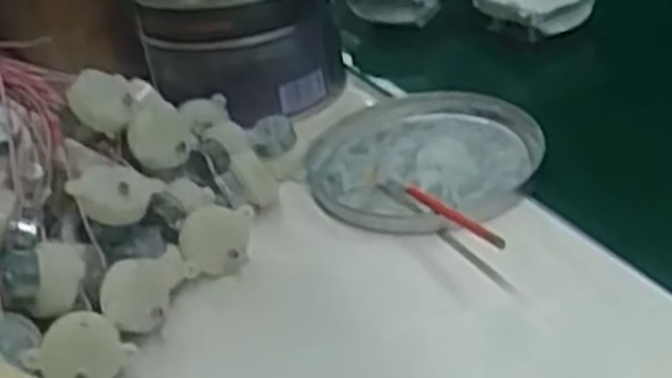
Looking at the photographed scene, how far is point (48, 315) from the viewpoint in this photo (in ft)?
1.43

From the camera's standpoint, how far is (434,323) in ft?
1.46

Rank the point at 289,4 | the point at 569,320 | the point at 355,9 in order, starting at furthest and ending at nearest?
the point at 355,9
the point at 289,4
the point at 569,320

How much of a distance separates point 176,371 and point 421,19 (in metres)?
0.38

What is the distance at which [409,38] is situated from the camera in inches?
28.99

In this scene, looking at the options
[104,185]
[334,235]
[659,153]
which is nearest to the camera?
[104,185]

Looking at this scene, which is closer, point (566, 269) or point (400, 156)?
point (566, 269)

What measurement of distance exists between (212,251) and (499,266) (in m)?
0.14

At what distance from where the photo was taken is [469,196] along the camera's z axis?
0.51m

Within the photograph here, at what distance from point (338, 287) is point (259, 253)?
0.174 feet

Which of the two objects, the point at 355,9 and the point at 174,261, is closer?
the point at 174,261

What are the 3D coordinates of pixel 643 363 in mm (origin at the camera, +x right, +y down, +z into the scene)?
(127, 72, 392)

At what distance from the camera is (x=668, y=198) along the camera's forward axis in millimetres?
1180

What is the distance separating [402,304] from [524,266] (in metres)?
0.06

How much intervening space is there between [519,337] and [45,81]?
26.5 cm

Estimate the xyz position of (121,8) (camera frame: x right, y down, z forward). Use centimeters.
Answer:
(-13.2, -11.3, 61.5)

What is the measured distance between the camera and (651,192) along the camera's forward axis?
1.18 m

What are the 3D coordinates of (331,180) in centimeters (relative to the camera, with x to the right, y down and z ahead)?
(-0.2, -0.5, 55.2)

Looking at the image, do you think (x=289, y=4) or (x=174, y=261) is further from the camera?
(x=289, y=4)

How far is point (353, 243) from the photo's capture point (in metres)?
0.50

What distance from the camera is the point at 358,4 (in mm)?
714

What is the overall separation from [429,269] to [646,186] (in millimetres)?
790

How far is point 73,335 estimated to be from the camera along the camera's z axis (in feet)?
1.38
